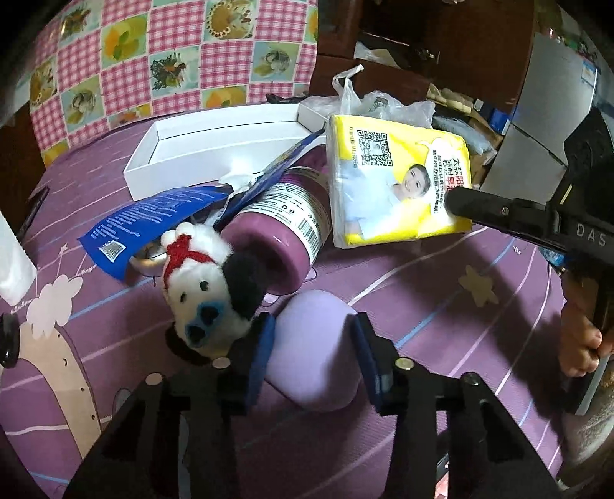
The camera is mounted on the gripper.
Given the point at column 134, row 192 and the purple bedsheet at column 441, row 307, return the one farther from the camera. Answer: The point at column 134, row 192.
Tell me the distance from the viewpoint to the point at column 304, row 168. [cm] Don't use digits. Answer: Fifteen centimetres.
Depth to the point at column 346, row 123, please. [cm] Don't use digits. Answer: Ten centimetres.
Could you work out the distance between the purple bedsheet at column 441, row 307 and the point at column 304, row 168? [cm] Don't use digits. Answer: Fourteen centimetres.
